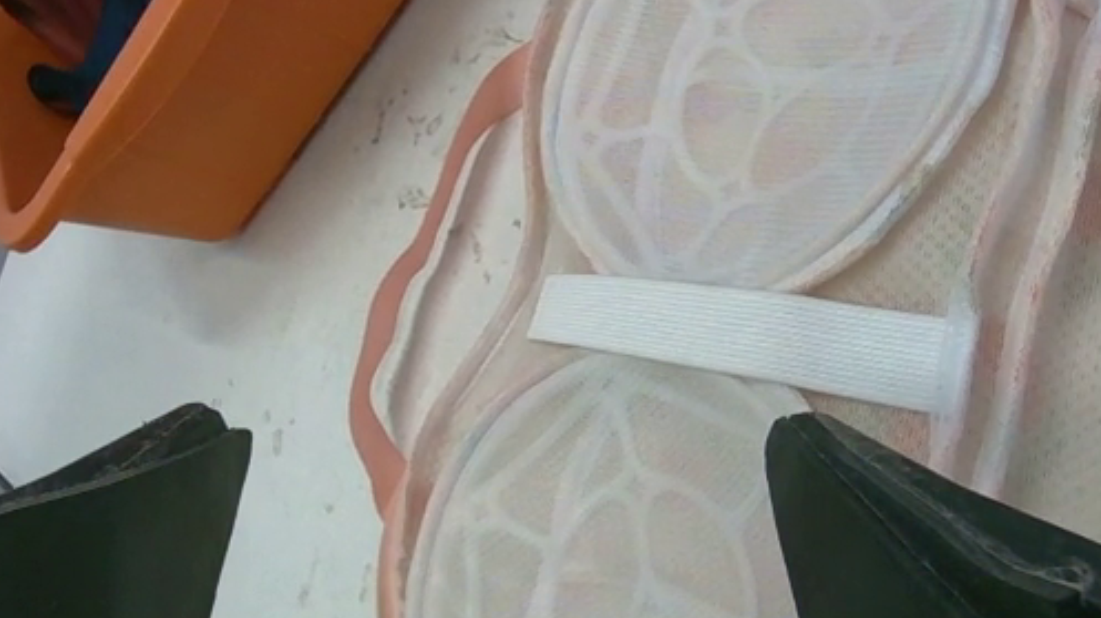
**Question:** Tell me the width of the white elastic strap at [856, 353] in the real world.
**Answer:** 23 millimetres

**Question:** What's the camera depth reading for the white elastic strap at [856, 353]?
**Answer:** 233 millimetres

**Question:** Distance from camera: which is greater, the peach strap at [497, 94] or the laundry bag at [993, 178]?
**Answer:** the peach strap

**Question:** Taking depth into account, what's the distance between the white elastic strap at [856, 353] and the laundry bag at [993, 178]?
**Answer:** 51 millimetres

